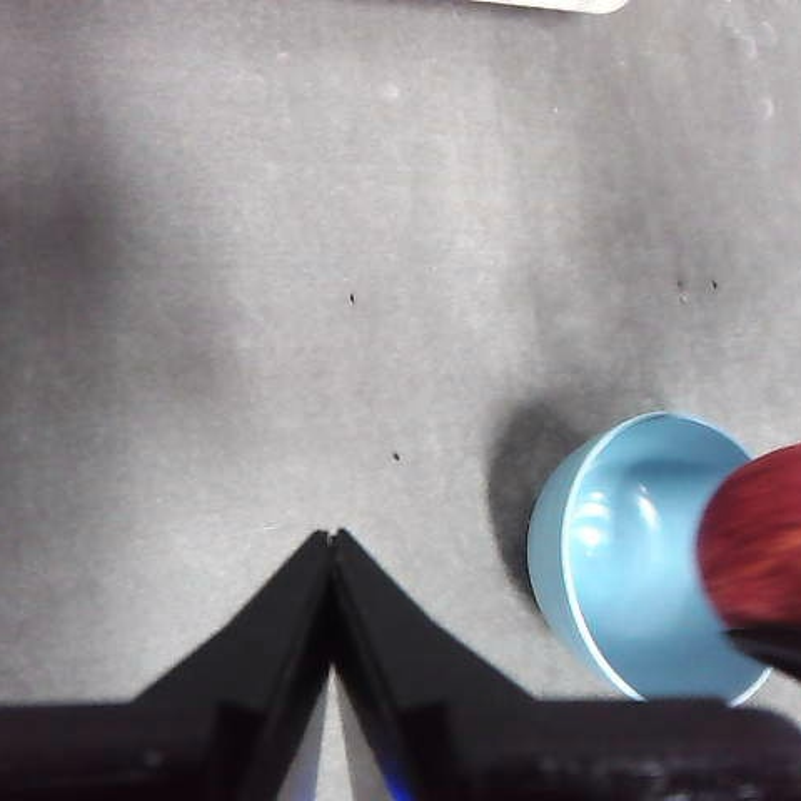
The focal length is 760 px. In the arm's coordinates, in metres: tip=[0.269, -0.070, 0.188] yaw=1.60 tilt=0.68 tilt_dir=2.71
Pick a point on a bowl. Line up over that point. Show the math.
Bowl: at (626, 559)
Going straight down, the gripper lands at: (174, 587)
Error right in the image ≈ 0.211 m
Error up in the image ≈ 0.012 m
Image right, in the arm's axes = (cos(yaw), sin(yaw)) = (cos(1.60), sin(1.60)) = (-0.029, 1.000)
Image up, in the arm's axes = (-sin(yaw), cos(yaw)) = (-1.000, -0.029)
Move = error right × image right + error up × image up = 0.211 × (-0.029, 1.000) + 0.012 × (-1.000, -0.029) = (-0.018, 0.211) m
New position = tip + move = (0.269, -0.070) + (-0.018, 0.211) = (0.251, 0.141) m
Length of the move = √((-0.018)² + 0.211²) = 0.212 m
Already lined up (within 0.02 m)? 0.212 ≥ 0.02, so no
